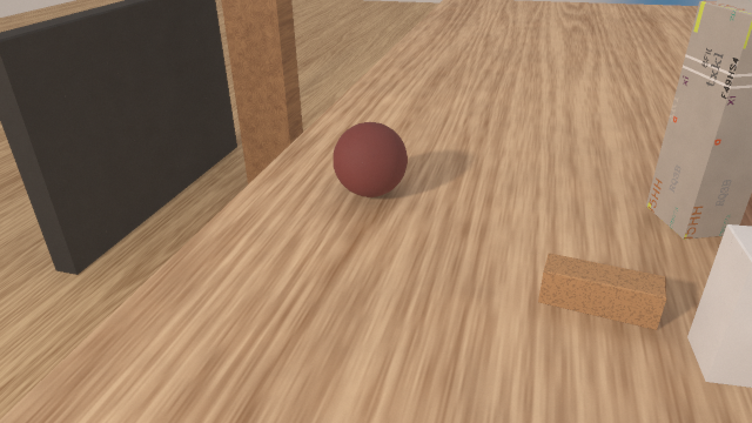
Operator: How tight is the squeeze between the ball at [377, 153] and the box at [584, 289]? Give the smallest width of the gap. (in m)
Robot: Approximately 0.152m
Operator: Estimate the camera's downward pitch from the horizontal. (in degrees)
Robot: Approximately 30°
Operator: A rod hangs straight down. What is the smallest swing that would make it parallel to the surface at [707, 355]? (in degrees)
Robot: Approximately 0°
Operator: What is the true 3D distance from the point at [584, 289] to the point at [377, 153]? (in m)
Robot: Approximately 0.197m
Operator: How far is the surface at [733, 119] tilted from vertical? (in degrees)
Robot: Approximately 0°
